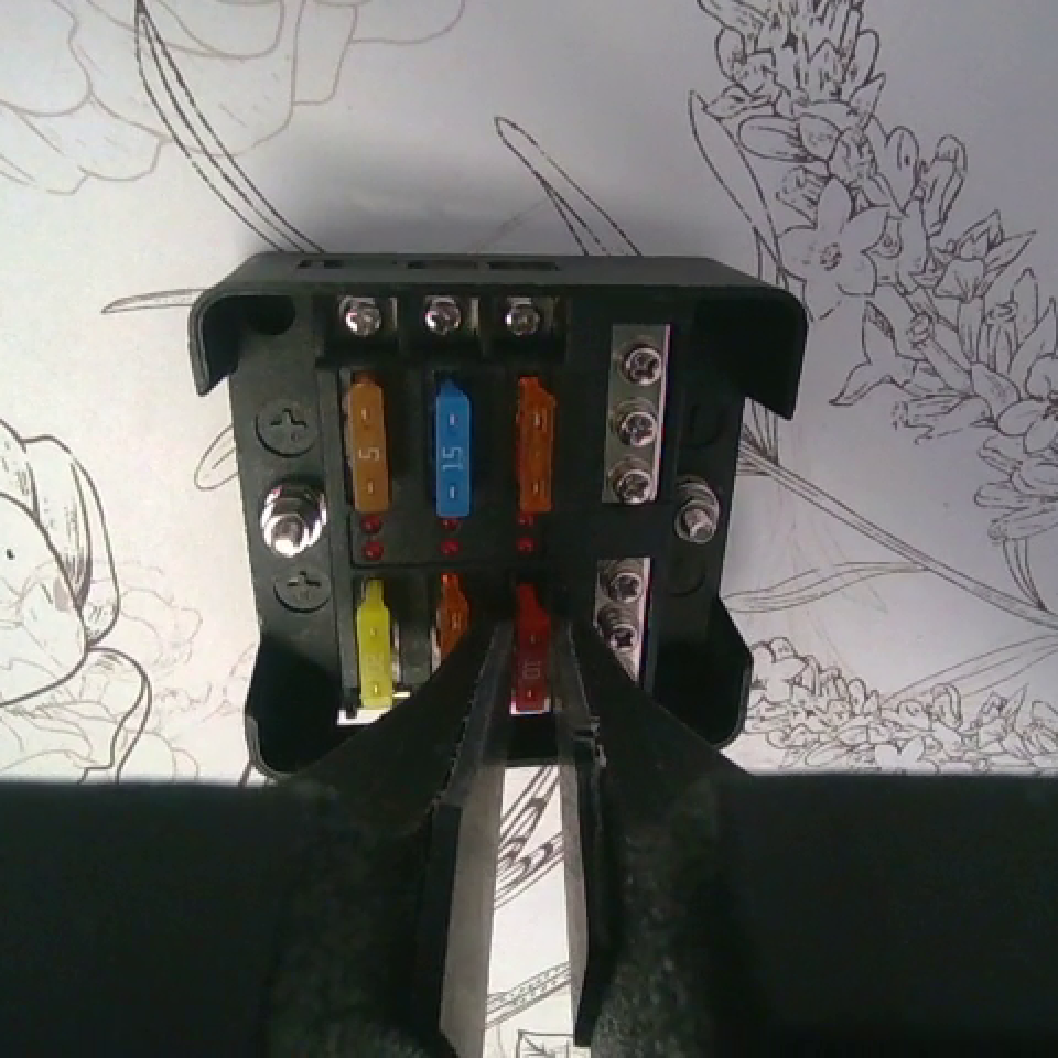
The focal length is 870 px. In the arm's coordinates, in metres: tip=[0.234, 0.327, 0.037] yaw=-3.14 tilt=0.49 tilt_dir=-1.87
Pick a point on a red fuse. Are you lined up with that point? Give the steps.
Red fuse: pixel (530, 629)
Spot straight below the gripper: (511, 638)
Error right in the picture ≈ 0.003 m
Error up in the picture ≈ 0.003 m
Picture right, in the arm's axes = (cos(yaw), sin(yaw)) = (cos(-3.14), sin(-3.14)) = (-1.000, -0.002)
Picture up, in the arm's axes = (-sin(yaw), cos(yaw)) = (0.002, -1.000)
Move = error right × picture right + error up × picture up = 0.003 × (-1.000, -0.002) + 0.003 × (0.002, -1.000) = (-0.003, -0.003) m
Target = tip + move = (0.234, 0.327) + (-0.003, -0.003) = (0.231, 0.324) m
Distance to move = √((-0.003)² + (-0.003)²) = 0.004 m
Lined up (within 0.02 m)? 0.004 < 0.02, so yes
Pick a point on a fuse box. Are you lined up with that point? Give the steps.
Fuse box: pixel (481, 439)
Spot straight below the gripper: (511, 638)
Error right in the picture ≈ -0.004 m
Error up in the picture ≈ 0.036 m
Picture right, in the arm's axes = (cos(yaw), sin(yaw)) = (cos(-3.14), sin(-3.14)) = (-1.000, -0.002)
Picture up, in the arm's axes = (-sin(yaw), cos(yaw)) = (0.002, -1.000)
Move = error right × picture right + error up × picture up = -0.004 × (-1.000, -0.002) + 0.036 × (0.002, -1.000) = (0.004, -0.036) m
Target = tip + move = (0.234, 0.327) + (0.004, -0.036) = (0.238, 0.291) m
Distance to move = √(0.004² + (-0.036)²) = 0.036 m
Lined up (within 0.02 m)? 0.036 ≥ 0.02, so no
